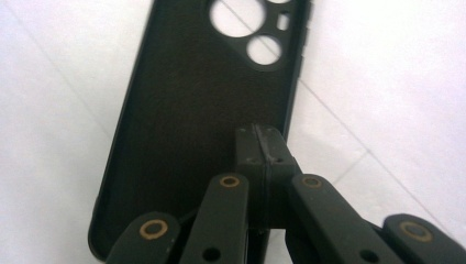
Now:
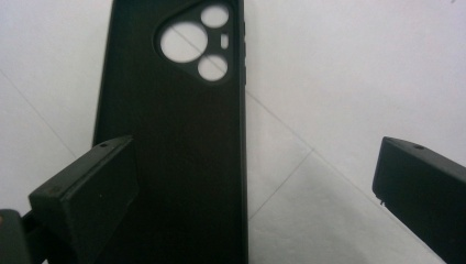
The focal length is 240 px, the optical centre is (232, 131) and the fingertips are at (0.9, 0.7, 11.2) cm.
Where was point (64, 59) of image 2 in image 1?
[98, 26]
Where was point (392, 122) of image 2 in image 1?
[462, 129]
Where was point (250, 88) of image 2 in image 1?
[303, 78]
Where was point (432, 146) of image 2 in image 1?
out of view
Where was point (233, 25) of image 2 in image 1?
[297, 5]
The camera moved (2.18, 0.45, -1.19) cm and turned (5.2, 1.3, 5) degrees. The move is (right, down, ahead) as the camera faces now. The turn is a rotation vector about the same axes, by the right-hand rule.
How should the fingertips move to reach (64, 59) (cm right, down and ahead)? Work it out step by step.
Same point in image 1: (98, 26)
Lens distortion: small
Without the rotation = (98, 26) rotated by (-5.2, -1.3, -5) degrees = (88, 62)
Disparity in x = 88 - 64 = 24 px
Pixels from centre = 88 - 232 = -144 px
Depth = (focal length × move right - pixels from centre × move ahead) / disparity = (240 × 2.18 - (-144) × (-1.19)) / 24 = (523.2 - 171.36) / 24 = 351.84 / 24 = 14.7 cm
Right of the camera = (x - centre x) × depth / focal length = (64 - 232) × 14.7 / 240 = -10.3 cm
Down from the camera = (y - centre y) × depth / focal length = (59 - 131) × 14.7 / 240 = -4.4 cm
Offset = (right, down, depth) - fingertips = (-10.3, -4.4, 14.7) - (0.9, 0.7, 11.2) = (-11.2, -5.1, 3.5) cm
Between the fingers? no
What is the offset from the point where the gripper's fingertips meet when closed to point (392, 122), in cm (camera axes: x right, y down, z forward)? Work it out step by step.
Same point in image 1: (462, 129)
Lens distortion: small
Without the rotation = (462, 129) rotated by (-5.2, -1.3, -5) degrees = (452, 131)
Disparity in x = 452 - 392 = 60 px
Pixels from centre = 452 - 232 = 220 px
Depth = (focal length × move right - pixels from centre × move ahead) / disparity = (240 × 2.18 - 220 × (-1.19)) / 60 = (523.2 - (-261.8)) / 60 = 785 / 60 = 13.1 cm
Right of the camera = (x - centre x) × depth / focal length = (392 - 232) × 13.1 / 240 = 8.7 cm
Down from the camera = (y - centre y) × depth / focal length = (122 - 131) × 13.1 / 240 = -0.5 cm
Offset = (right, down, depth) - fingertips = (8.7, -0.5, 13.1) - (0.9, 0.7, 11.2) = (7.8, -1.2, 1.9) cm
Between the fingers? no
